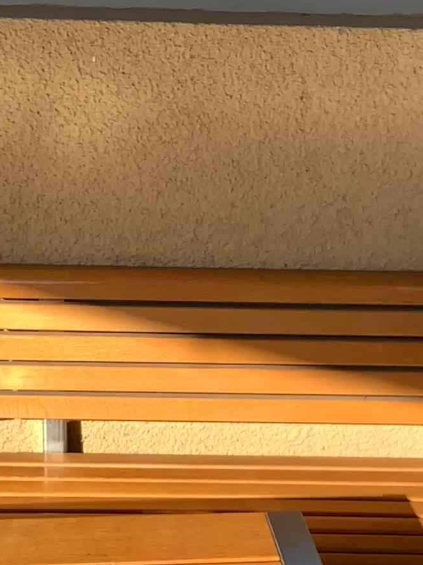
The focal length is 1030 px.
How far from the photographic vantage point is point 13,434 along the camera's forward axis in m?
2.05

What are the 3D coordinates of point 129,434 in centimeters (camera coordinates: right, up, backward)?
(-17, -31, -207)

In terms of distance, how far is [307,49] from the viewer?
189 centimetres

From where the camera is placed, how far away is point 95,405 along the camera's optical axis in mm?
2029

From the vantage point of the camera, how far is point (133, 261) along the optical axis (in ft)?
6.61

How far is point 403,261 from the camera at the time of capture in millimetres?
2048

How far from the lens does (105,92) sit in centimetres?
189

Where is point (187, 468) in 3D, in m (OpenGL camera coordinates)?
(-0.05, -0.37, -2.01)

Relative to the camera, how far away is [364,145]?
1.96 metres

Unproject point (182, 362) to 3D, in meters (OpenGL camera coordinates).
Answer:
(-0.06, -0.16, -2.01)

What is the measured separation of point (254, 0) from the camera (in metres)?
1.96

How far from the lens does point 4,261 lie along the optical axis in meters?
2.00
